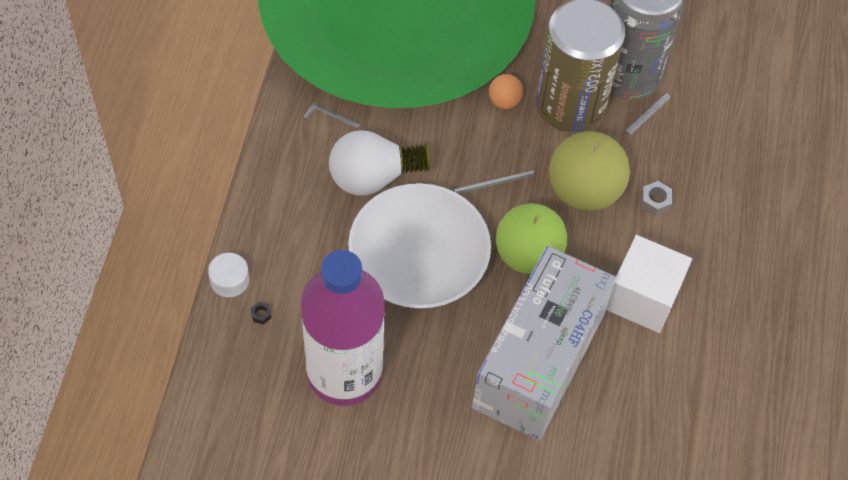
the bulb at 373,162 behind the bottle at 343,330 (depth)	17.3 centimetres
the spot at pixel 642,380 depth (from camera)	123.0 centimetres
lens-to-spot at pixel 326,275 distance	106.0 centimetres
the bowl at 421,244 depth	128.1 centimetres
